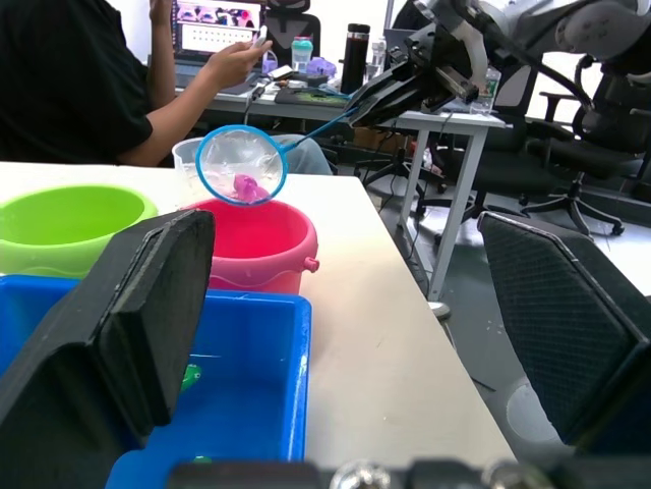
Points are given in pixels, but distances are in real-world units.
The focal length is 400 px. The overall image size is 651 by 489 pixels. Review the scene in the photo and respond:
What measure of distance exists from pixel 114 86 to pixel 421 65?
2.362 ft

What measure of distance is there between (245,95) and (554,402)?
4.176ft

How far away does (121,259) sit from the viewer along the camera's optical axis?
65 millimetres

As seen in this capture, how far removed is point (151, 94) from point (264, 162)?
77.8 centimetres

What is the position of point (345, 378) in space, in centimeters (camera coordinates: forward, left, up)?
(30.7, -1.7, -10.4)

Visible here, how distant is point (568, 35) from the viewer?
0.33 metres

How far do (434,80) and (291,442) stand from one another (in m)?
0.30

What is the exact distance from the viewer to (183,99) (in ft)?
2.96

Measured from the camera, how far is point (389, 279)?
0.43m

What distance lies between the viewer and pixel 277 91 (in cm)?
129.7

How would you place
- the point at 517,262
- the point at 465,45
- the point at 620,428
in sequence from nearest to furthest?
the point at 620,428 < the point at 517,262 < the point at 465,45

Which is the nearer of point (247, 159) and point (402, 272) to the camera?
point (247, 159)

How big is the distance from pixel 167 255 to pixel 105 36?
959 mm

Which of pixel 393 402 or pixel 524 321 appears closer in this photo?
pixel 524 321

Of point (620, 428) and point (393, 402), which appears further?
point (393, 402)

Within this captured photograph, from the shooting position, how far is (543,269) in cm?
7.3

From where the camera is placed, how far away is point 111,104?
0.81 m

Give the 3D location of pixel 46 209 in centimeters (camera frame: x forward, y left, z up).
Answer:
(33.5, 23.5, 2.8)

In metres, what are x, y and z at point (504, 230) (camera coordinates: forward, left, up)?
(0.089, -0.040, 0.003)

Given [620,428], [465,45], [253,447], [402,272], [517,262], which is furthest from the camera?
[402,272]

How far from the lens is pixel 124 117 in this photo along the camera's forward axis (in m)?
0.83

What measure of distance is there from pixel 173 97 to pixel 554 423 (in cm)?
110.0

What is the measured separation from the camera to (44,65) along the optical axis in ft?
2.49
